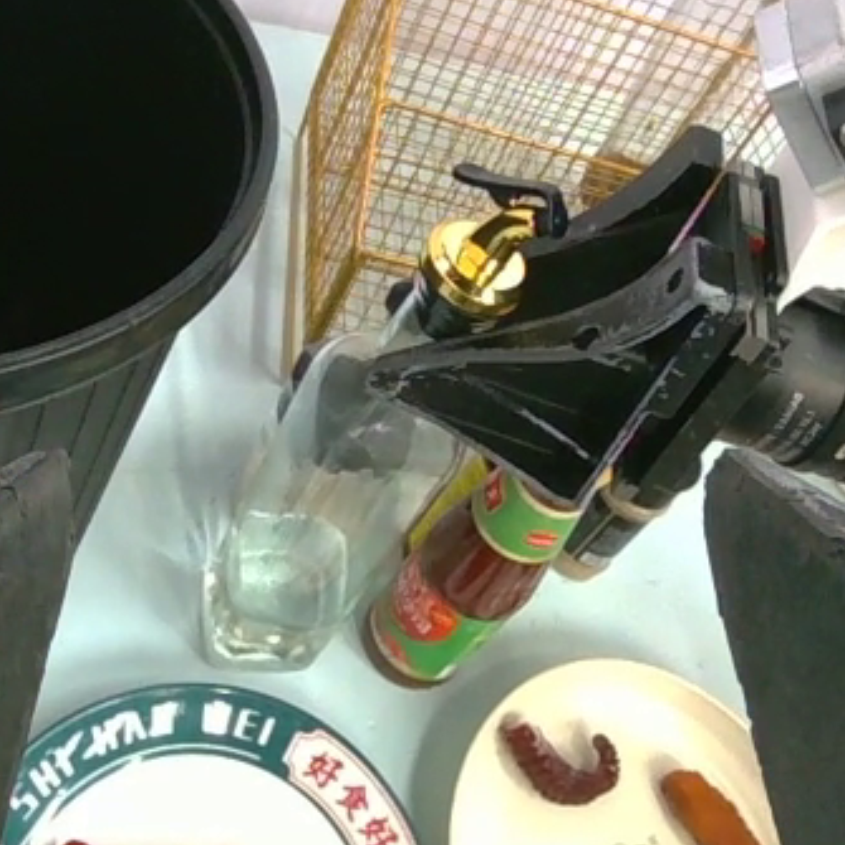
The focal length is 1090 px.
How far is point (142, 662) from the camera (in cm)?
48.5
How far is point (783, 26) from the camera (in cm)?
28.3
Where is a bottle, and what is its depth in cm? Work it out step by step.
Location: (467, 578)
Endpoints: (427, 540), (506, 618)
Size in pixels = sqrt((506 - 427)**2 + (618 - 540)**2) = 111 px
Actual size ~ 4.8 cm
Distance = focal length * actual size / size in pixels = 1090 * 4.8 / 111 = 47.1 cm
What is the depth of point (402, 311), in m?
0.37
